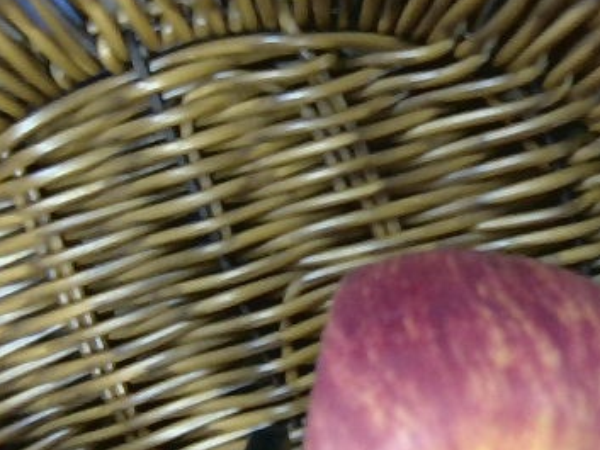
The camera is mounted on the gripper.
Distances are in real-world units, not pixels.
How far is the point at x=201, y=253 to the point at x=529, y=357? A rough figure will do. Approx. 8 cm
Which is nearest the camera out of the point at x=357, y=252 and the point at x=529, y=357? The point at x=529, y=357
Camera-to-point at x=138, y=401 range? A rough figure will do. Approx. 18 cm
